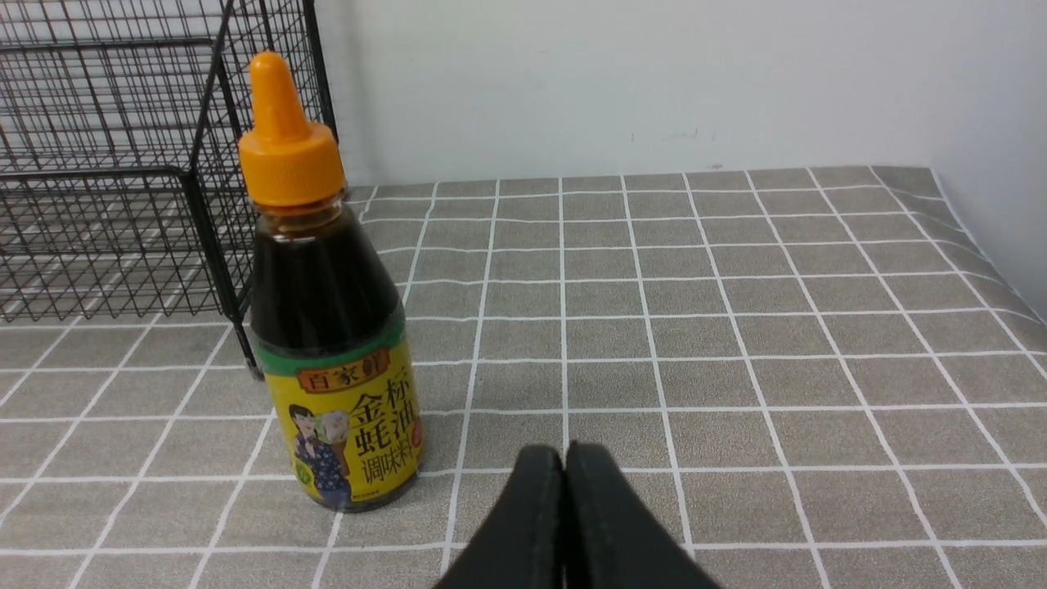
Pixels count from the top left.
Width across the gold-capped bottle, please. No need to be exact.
2 inches

